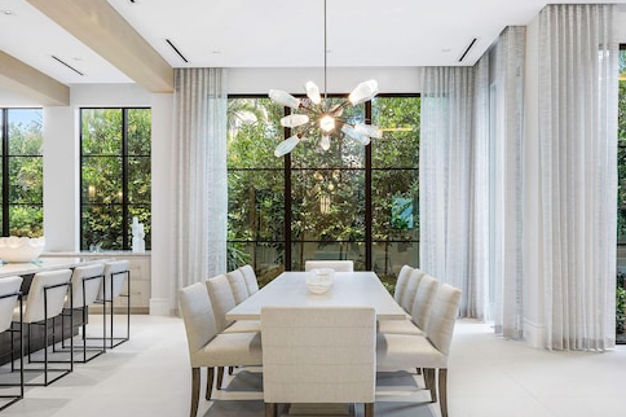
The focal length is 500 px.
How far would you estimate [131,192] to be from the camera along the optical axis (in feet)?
24.5

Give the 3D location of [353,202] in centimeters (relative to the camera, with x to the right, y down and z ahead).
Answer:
(57, -8, 696)

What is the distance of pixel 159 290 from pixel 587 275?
514 centimetres

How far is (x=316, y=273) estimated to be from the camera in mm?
3704

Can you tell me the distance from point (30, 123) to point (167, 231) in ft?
9.34

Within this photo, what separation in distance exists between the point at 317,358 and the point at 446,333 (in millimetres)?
966

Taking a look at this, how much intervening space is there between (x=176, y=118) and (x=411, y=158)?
10.6 feet

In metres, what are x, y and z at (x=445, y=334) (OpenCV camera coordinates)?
(0.78, 0.75, 2.93)

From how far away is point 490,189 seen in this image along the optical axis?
20.4 feet

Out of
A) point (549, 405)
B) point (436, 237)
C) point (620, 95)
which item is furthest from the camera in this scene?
point (436, 237)

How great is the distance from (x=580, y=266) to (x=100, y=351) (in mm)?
4622

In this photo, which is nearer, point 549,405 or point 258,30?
point 549,405

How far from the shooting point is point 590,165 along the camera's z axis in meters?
4.71

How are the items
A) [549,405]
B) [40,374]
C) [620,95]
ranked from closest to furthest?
[549,405] → [40,374] → [620,95]

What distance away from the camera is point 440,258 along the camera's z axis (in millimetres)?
6528

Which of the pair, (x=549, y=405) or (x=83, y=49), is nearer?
(x=549, y=405)

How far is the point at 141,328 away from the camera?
5947mm

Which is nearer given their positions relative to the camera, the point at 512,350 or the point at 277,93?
the point at 277,93

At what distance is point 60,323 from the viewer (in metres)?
5.07

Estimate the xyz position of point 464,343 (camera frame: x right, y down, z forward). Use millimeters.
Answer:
(1559, 1386, 5071)

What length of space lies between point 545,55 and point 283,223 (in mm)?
3776

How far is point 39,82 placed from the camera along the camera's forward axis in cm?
676

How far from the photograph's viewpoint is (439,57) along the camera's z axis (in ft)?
20.7
